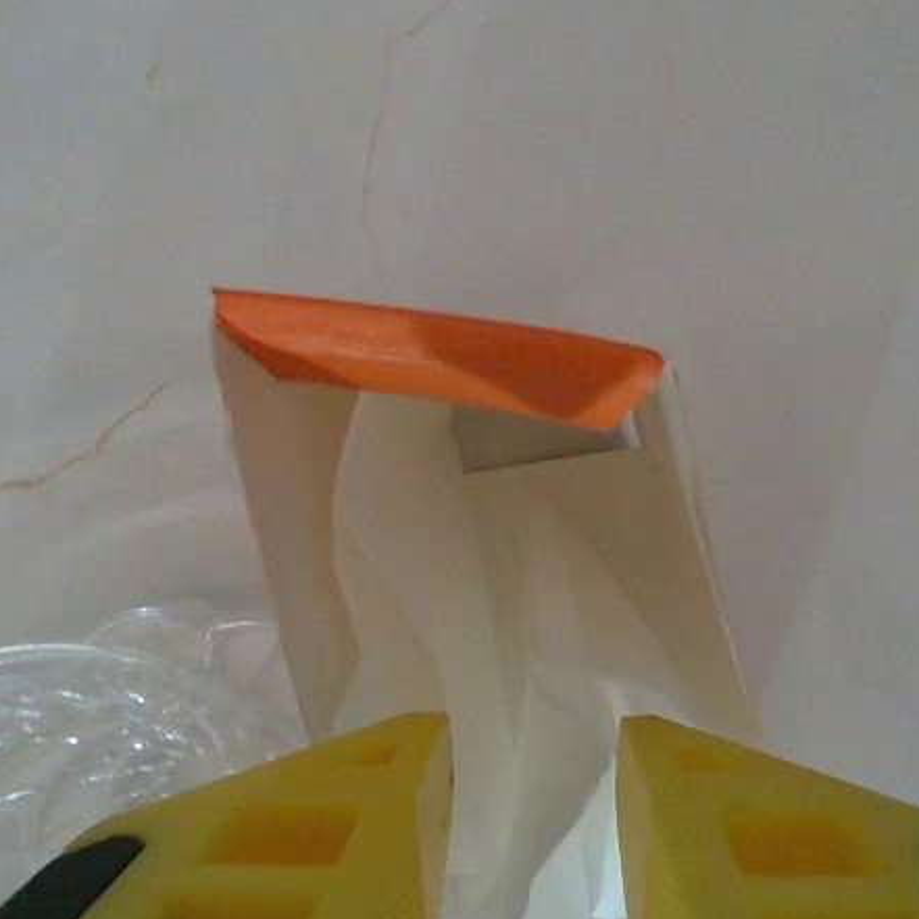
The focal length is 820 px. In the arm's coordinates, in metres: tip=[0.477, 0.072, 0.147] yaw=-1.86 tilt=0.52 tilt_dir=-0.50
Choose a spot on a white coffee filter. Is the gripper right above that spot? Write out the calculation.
White coffee filter: at (488, 565)
Where the gripper would land: (478, 602)
Gap right in the image ≈ 0.003 m
Gap up in the image ≈ 0.009 m
Image right, in the arm's axes = (cos(yaw), sin(yaw)) = (cos(-1.86), sin(-1.86)) = (-0.285, -0.958)
Image up, in the arm's axes = (-sin(yaw), cos(yaw)) = (0.958, -0.285)
Move = gap right × image right + gap up × image up = 0.003 × (-0.285, -0.958) + 0.009 × (0.958, -0.285) = (0.008, -0.005) m
New position = tip + move = (0.477, 0.072) + (0.008, -0.005) = (0.485, 0.067) m
Length of the move = √(0.008² + (-0.005)²) = 0.009 m
Lined up (within 0.02 m)? 0.009 < 0.02, so yes
